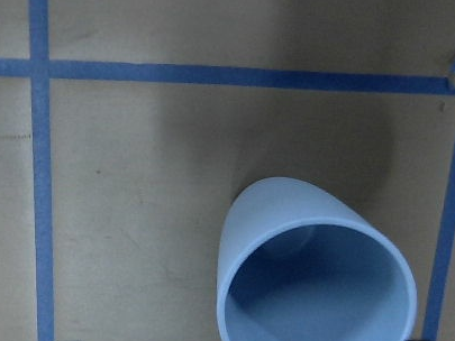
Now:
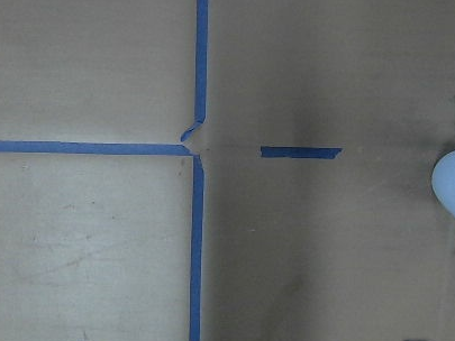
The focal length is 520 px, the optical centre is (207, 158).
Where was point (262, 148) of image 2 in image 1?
out of view
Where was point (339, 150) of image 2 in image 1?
out of view
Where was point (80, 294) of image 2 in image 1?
hidden
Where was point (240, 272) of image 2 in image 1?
out of view
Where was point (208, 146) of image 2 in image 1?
out of view
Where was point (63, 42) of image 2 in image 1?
out of view
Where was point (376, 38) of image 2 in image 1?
out of view
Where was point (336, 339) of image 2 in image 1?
out of view
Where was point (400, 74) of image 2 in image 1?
out of view
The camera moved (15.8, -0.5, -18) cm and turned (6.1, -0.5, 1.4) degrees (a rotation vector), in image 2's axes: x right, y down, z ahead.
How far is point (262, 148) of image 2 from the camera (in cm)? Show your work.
Same point in image 1: out of view, so can't triangulate
Depth ~ 47.3 cm
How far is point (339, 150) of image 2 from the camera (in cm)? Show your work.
Same point in image 1: out of view, so can't triangulate
Depth ~ 47.5 cm
